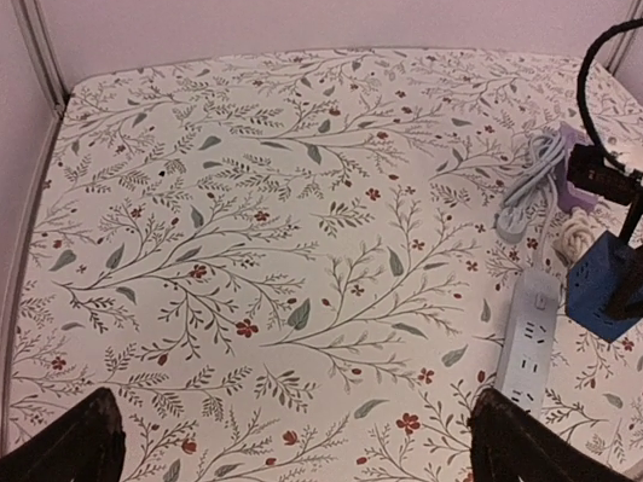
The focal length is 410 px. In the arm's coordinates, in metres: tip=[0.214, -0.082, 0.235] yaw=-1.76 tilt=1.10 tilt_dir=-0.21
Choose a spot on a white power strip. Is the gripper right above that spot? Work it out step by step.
White power strip: at (525, 359)
Spot straight below the gripper: (281, 463)
Error right in the picture: about 0.212 m
Error up in the picture: about 0.070 m
Picture right, in the arm's axes = (cos(yaw), sin(yaw)) = (cos(-1.76), sin(-1.76)) = (-0.188, -0.982)
Picture up, in the arm's axes = (-sin(yaw), cos(yaw)) = (0.982, -0.188)
Move = error right * picture right + error up * picture up = 0.212 * (-0.188, -0.982) + 0.070 * (0.982, -0.188) = (0.029, -0.221) m
Goal = tip + move = (0.214, -0.082) + (0.029, -0.221) = (0.243, -0.303) m
Distance to move = sqrt(0.029^2 + (-0.221)^2) = 0.223 m
Lined up (within 0.02 m)? 0.223 >= 0.02, so no
